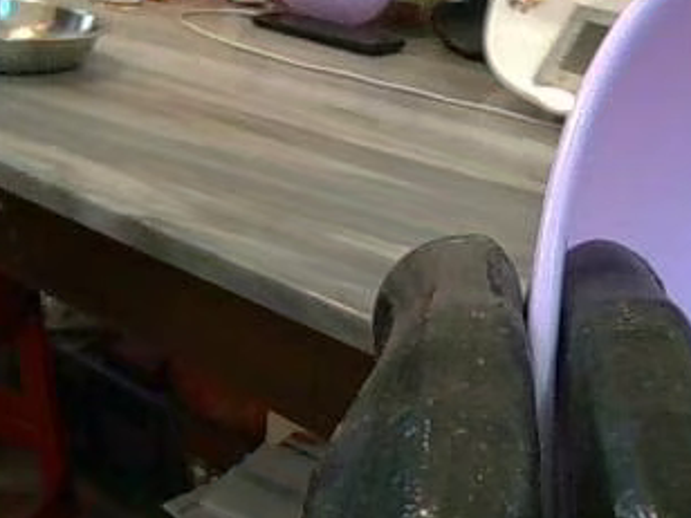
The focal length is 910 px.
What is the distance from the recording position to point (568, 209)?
0.09m

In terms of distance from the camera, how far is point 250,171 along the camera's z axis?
1.734 ft

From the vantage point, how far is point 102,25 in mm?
714

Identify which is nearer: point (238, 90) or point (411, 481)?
point (411, 481)

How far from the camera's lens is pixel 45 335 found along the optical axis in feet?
3.40

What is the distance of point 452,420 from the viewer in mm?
63

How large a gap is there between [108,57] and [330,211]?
14.24 inches

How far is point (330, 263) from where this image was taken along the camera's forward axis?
42.4cm

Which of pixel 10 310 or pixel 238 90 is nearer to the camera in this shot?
pixel 238 90

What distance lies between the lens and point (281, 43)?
90.0 cm

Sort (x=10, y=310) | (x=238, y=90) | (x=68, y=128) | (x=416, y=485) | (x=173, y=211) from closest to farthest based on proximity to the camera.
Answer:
(x=416, y=485) < (x=173, y=211) < (x=68, y=128) < (x=238, y=90) < (x=10, y=310)

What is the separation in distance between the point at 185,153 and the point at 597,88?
0.47m

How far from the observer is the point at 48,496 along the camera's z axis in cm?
110.7

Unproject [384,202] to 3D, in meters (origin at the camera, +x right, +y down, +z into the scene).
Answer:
(0.023, -0.032, 0.508)

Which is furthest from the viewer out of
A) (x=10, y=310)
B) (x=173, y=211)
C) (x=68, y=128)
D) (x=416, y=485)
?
(x=10, y=310)

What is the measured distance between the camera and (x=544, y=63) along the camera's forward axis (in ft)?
2.42

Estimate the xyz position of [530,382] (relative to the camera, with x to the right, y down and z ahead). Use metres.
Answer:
(0.014, 0.009, 0.068)

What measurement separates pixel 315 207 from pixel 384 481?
42.9cm

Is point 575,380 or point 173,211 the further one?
point 173,211

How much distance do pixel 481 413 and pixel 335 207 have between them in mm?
429

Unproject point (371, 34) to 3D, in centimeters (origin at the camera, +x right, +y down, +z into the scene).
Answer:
(2.8, -23.3, 93.9)

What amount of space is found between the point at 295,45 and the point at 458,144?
31.1 cm

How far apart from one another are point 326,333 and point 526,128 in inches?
14.90
